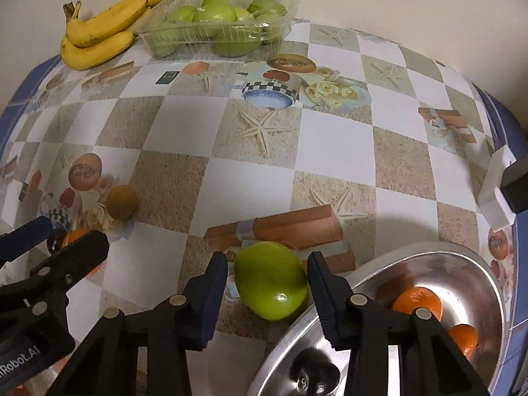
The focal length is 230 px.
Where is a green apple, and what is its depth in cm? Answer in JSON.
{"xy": [271, 278], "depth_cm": 11.2}
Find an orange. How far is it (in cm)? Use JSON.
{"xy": [414, 298], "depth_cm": 11.2}
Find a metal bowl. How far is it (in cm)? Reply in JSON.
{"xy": [275, 389], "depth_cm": 10.5}
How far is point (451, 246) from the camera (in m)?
0.115
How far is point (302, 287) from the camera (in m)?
0.114
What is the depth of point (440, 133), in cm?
18.5
